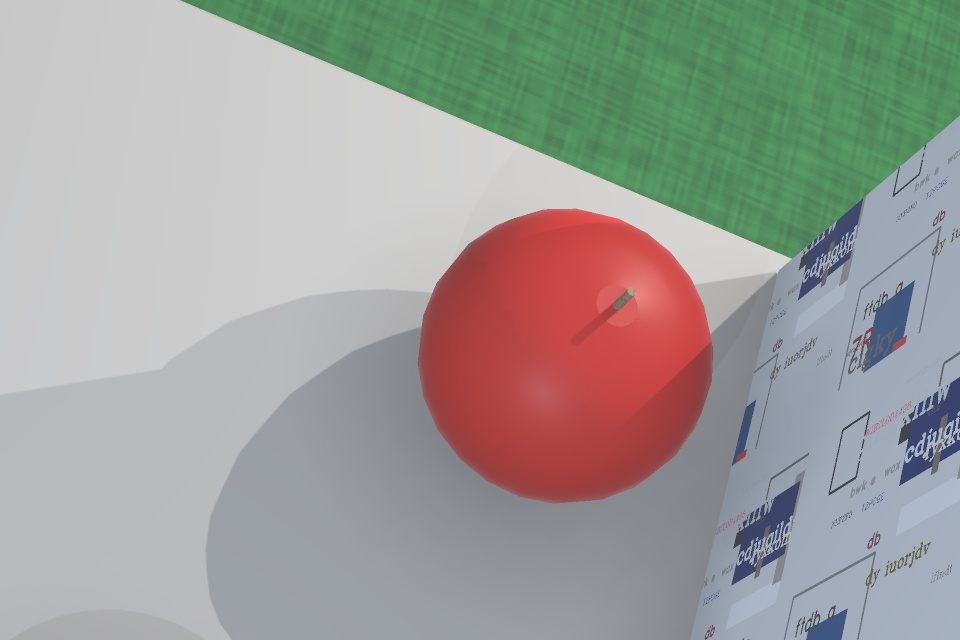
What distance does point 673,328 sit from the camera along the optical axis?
58.1cm

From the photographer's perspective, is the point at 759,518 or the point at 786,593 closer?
the point at 786,593

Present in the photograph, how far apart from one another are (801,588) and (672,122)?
941 mm

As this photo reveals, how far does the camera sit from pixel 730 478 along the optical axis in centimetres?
65.4

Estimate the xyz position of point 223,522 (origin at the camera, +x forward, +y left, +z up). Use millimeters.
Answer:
(597, 72, -57)

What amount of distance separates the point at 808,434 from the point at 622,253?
7.7cm

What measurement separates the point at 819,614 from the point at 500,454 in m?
0.097

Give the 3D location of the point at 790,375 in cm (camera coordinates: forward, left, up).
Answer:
(63.9, -9.3, -1.7)

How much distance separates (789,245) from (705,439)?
0.834 meters

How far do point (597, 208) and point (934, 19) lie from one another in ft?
3.234

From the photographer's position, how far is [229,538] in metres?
0.596

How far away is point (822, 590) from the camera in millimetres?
551

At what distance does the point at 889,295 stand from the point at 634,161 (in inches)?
34.49

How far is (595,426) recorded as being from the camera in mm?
572

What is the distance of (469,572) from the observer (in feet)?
2.022

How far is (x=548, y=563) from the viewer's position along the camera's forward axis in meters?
0.626

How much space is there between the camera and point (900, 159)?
1.536 meters

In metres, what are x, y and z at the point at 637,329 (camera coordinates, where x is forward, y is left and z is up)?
(0.575, -0.042, -0.003)

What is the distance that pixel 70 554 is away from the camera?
0.579 metres

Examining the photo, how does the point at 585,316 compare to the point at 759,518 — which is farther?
the point at 759,518
